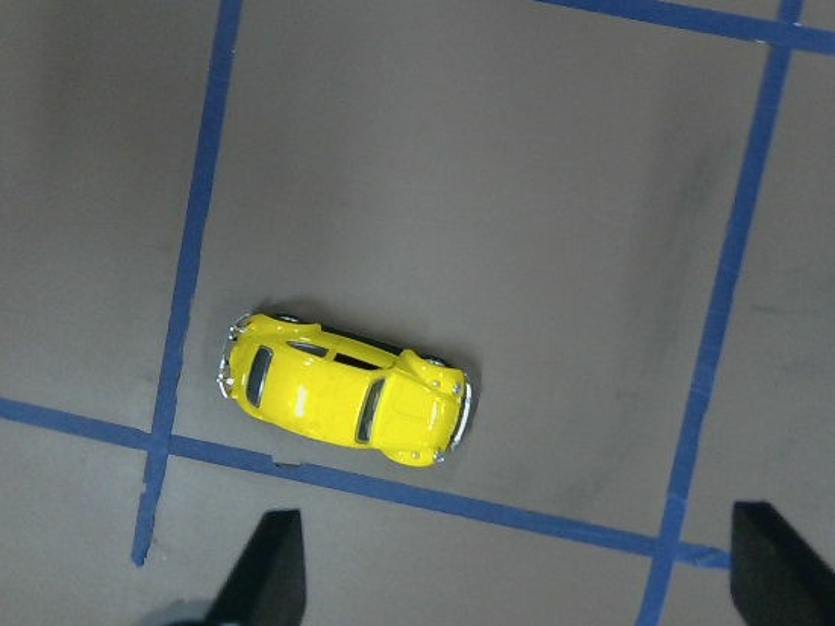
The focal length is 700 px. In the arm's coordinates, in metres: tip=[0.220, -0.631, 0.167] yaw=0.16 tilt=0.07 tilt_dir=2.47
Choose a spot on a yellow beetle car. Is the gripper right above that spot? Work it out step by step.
Yellow beetle car: at (334, 387)
Where the gripper would land: (506, 378)
Error right in the image ~ -0.073 m
Error up in the image ~ 0.004 m
Image right, in the arm's axes = (cos(yaw), sin(yaw)) = (cos(0.16), sin(0.16)) = (0.987, 0.159)
Image up, in the arm's axes = (-sin(yaw), cos(yaw)) = (-0.159, 0.987)
Move = error right * image right + error up * image up = -0.073 * (0.987, 0.159) + 0.004 * (-0.159, 0.987) = (-0.073, -0.008) m
Target = tip + move = (0.220, -0.631) + (-0.073, -0.008) = (0.147, -0.639) m
Length of the move = sqrt((-0.073)**2 + (-0.008)**2) = 0.073 m
Lined up (within 0.02 m)? 0.073 >= 0.02, so no
